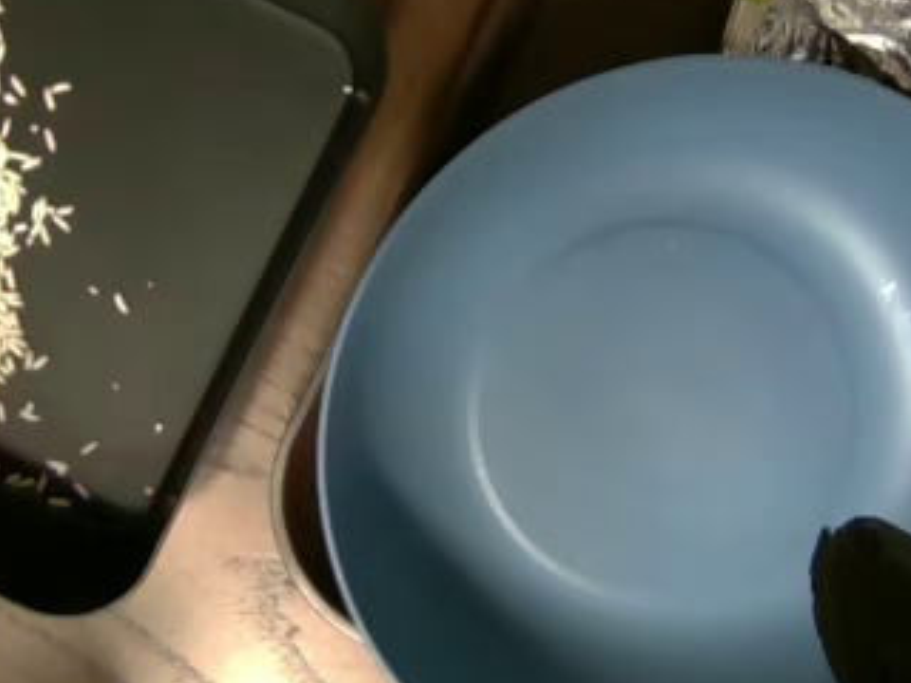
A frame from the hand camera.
So in this shot, is the round dark blue plate seen at (721, 334) right or left of the black tray seen at (209, 35)?
Right.
Up or down in the image: which way must the round dark blue plate seen at (721, 334) move to reach the black tray seen at (209, 35)?
Up.
